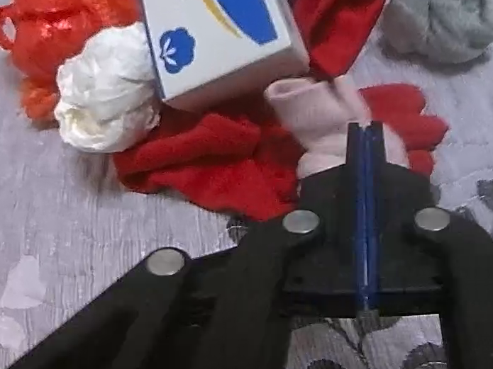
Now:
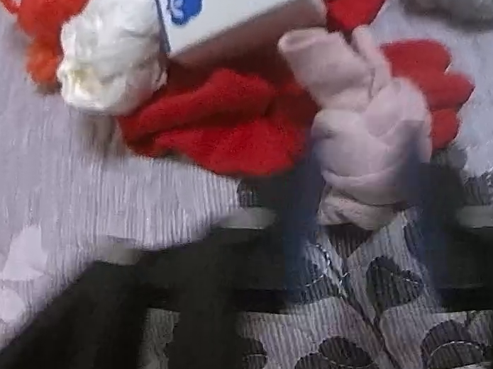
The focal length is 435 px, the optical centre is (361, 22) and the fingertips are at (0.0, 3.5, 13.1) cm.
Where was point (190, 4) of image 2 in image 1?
[182, 53]
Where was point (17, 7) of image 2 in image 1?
[10, 43]
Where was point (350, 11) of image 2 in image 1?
[331, 57]
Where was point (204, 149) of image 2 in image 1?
[196, 186]
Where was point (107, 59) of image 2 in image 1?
[104, 103]
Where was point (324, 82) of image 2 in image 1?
[310, 128]
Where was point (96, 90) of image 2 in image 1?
[94, 131]
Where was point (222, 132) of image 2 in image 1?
[213, 171]
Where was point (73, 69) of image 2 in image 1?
[70, 110]
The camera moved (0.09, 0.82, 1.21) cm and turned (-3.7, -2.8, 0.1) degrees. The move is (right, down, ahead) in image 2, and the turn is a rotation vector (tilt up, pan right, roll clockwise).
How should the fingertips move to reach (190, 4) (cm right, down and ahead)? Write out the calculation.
Same point in image 1: (182, 53)
Lens distortion: too large to triangulate
Estimated depth ≈ 14.5 cm
Right of the camera ≈ -6.0 cm
Down from the camera ≈ -0.6 cm
From the fingertips = (right, down, depth) − fingertips = (-6.0, -0.6, 14.5) − (0.0, 3.5, 13.1) = (-6.0, -4.1, 1.4) cm
Between the fingers? no
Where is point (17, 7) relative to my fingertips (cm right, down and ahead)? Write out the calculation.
Same point in image 1: (10, 43)
Lens distortion: too large to triangulate
Estimated depth ≈ 17.8 cm
Right of the camera ≈ -18.4 cm
Down from the camera ≈ -0.8 cm
From the fingertips = (right, down, depth) − fingertips = (-18.4, -0.8, 17.8) − (0.0, 3.5, 13.1) = (-18.4, -4.3, 4.7) cm
Between the fingers? no
